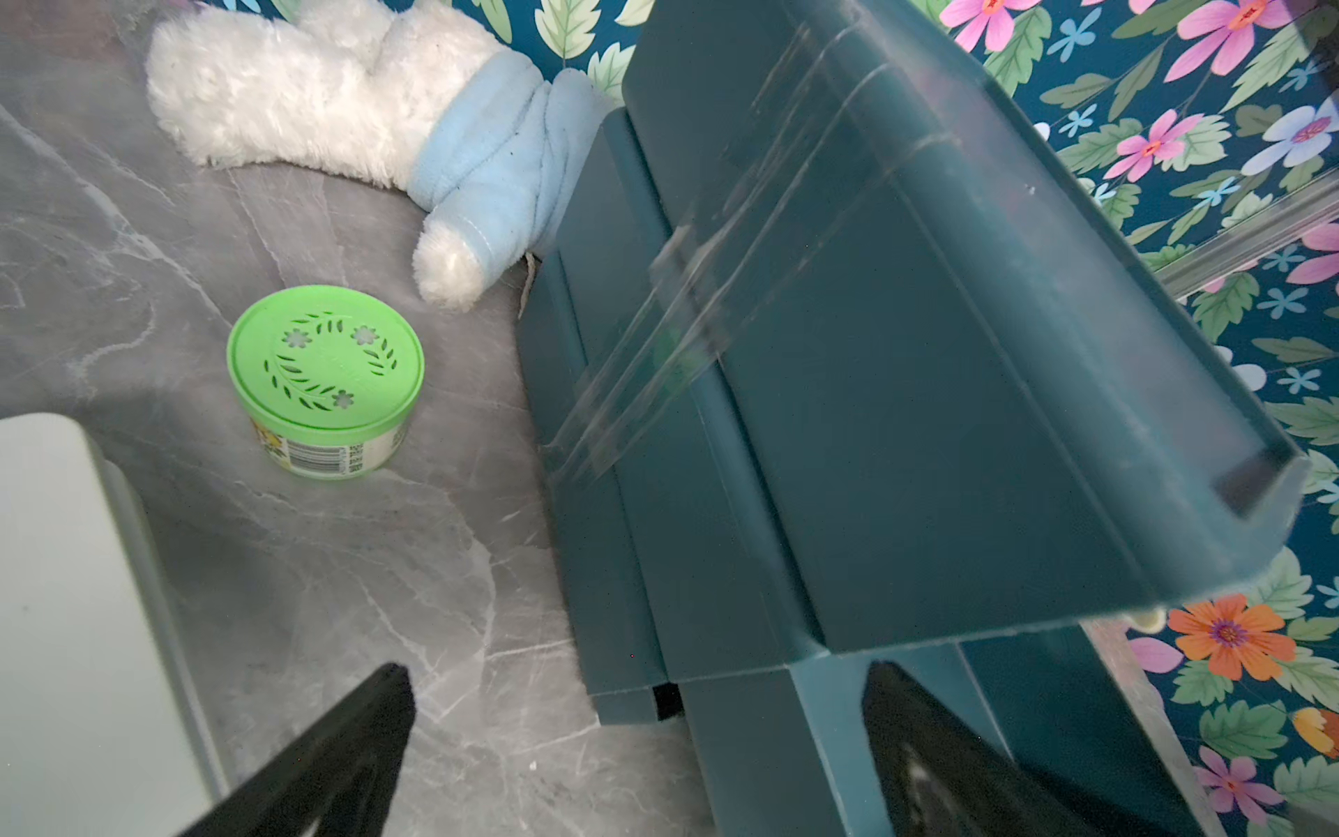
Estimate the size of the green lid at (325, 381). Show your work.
Real span ~ 6.9 cm
Opposite edges: (325, 285), (325, 444)
Span in the image = 444 - 285 = 159 px
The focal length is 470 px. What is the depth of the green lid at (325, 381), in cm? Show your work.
Depth = focal length * real span / span in the image = 470 * 6.9 / 159 = 20.4 cm
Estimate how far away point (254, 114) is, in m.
0.24
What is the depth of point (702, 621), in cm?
15.1
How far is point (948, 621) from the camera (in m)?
0.09
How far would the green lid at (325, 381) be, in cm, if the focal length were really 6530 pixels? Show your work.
Depth = focal length * real span / span in the image = 6530 * 6.9 / 159 = 283.4 cm
